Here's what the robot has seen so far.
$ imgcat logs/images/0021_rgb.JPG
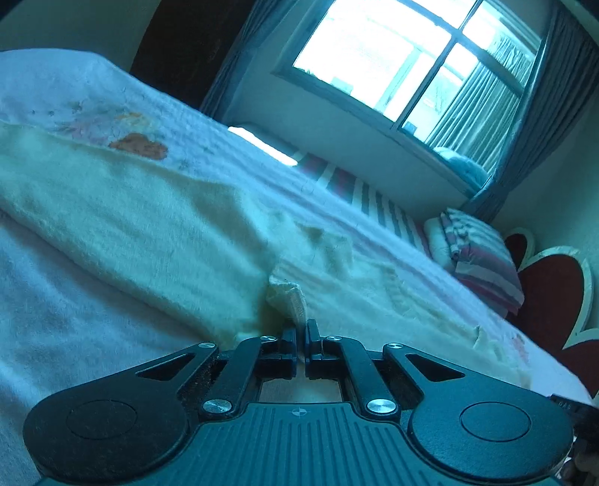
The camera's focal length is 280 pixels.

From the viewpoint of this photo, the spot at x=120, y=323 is 0.11m away.
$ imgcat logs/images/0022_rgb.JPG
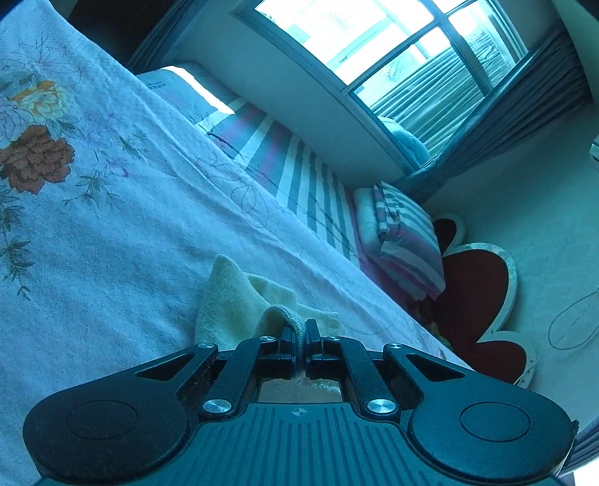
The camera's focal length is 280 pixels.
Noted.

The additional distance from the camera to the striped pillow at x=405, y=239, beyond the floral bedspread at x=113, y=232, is 1.16m.
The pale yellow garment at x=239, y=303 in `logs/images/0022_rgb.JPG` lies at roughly 0.18m from the camera.
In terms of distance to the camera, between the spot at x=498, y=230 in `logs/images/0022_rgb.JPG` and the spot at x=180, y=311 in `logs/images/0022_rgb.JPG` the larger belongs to the spot at x=498, y=230 in `logs/images/0022_rgb.JPG`.
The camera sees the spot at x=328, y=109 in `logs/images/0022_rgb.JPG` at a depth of 1.55m.
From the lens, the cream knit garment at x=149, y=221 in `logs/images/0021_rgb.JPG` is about 0.16m away.
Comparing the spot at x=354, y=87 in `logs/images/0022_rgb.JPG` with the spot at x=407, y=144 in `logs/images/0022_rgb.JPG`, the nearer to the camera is the spot at x=354, y=87 in `logs/images/0022_rgb.JPG`.
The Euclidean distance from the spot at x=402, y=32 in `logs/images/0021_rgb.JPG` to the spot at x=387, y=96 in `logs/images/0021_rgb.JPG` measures 0.51m.
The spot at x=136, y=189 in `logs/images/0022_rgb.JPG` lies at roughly 0.17m from the camera.
